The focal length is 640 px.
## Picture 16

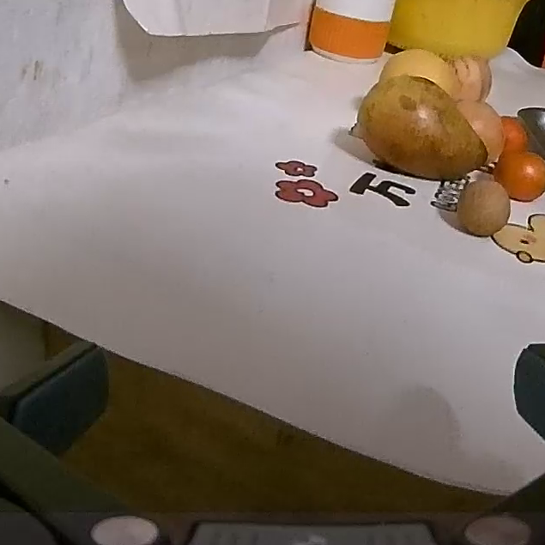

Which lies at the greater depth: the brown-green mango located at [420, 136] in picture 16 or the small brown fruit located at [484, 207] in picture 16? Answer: The brown-green mango is further away.
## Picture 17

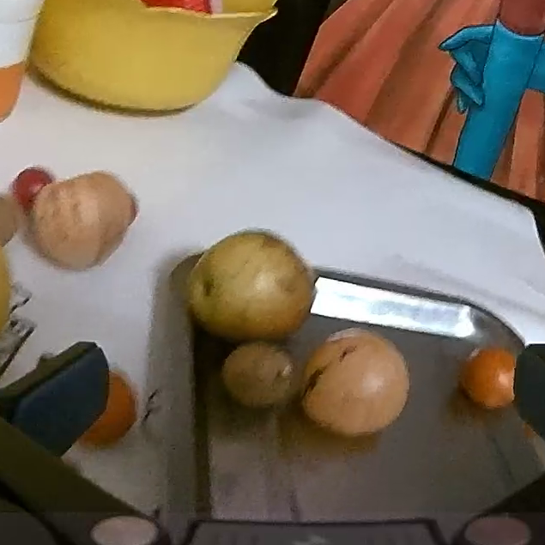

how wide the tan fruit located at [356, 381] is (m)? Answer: roughly 0.046 meters
